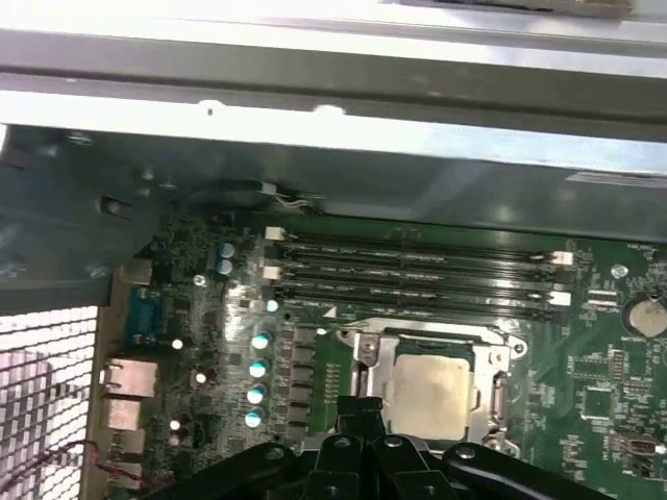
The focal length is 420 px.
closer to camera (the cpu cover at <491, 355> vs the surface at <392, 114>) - the surface at <392, 114>
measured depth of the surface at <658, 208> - 15.2 centimetres
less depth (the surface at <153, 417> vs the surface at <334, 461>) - the surface at <334, 461>
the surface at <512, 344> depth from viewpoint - 22.2 centimetres
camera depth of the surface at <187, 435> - 21.7 centimetres
